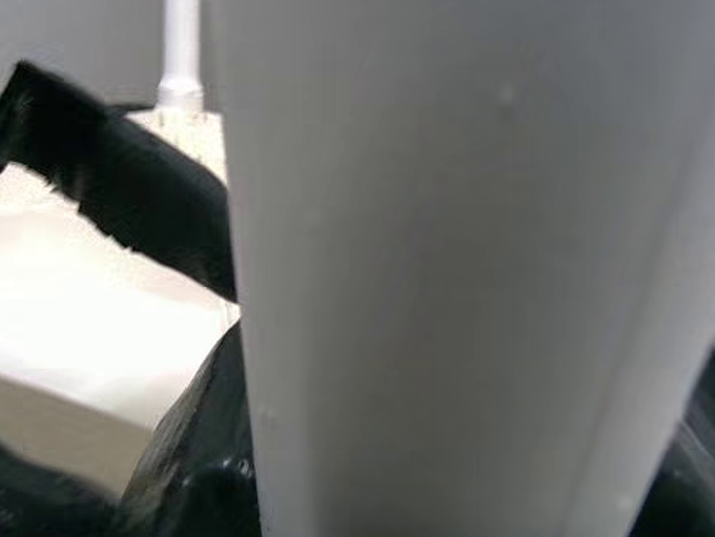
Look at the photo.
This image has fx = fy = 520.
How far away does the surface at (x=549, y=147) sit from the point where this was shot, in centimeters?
around 4.1 centimeters
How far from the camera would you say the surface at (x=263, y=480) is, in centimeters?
around 6.1 centimeters
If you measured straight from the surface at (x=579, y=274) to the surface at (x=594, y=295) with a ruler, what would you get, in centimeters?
around 0.3 centimeters
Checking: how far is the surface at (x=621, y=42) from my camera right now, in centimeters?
around 3.8 centimeters
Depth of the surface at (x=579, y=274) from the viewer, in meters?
around 0.045 meters
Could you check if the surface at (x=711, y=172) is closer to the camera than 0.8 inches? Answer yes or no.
no
